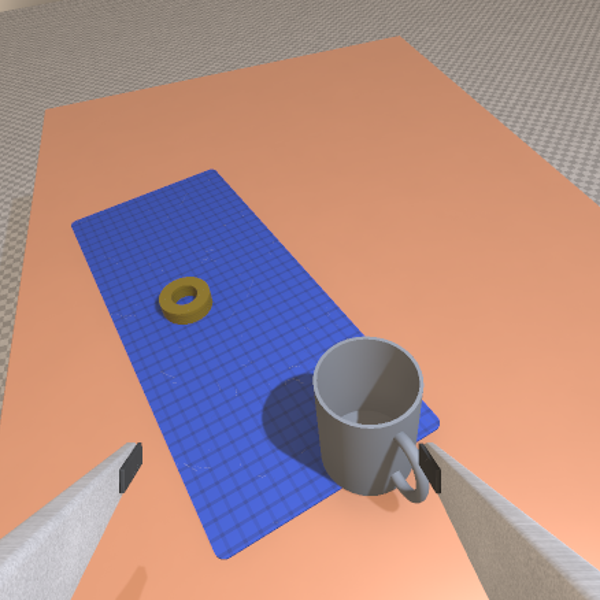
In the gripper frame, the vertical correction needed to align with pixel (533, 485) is 15 centimeters down.
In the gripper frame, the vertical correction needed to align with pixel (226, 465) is 15 centimeters down.
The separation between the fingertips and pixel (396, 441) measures 27 centimeters.
